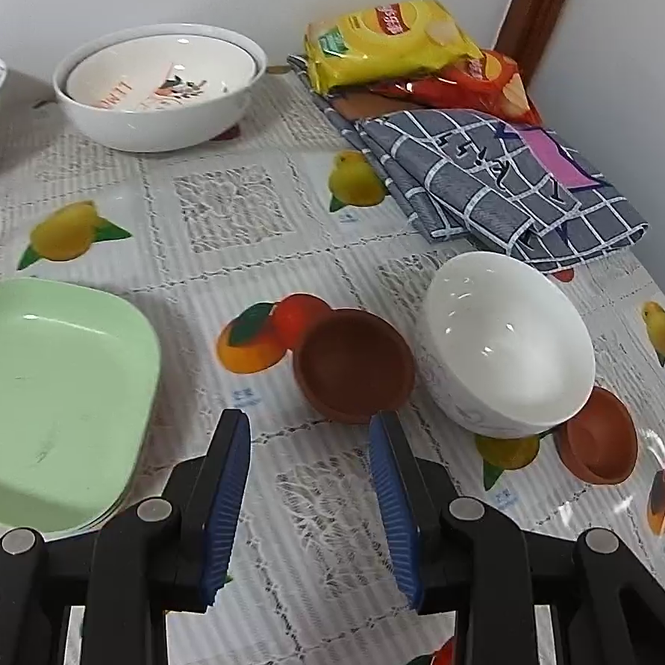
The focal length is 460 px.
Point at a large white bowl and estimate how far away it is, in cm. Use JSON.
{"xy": [157, 86], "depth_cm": 42.0}
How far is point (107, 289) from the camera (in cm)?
29.0
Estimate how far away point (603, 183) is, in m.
0.41
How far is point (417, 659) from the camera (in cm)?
18.9
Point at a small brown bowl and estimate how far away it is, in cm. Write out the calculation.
Location: (351, 362)
Endpoints: (312, 325), (396, 409)
Size in the image = √((396 − 312)² + (409 − 325)²) = 119 px
True size ≈ 6.9 cm
Distance = focal length × true size / size in the image = 460 × 6.9 / 119 = 26.7 cm
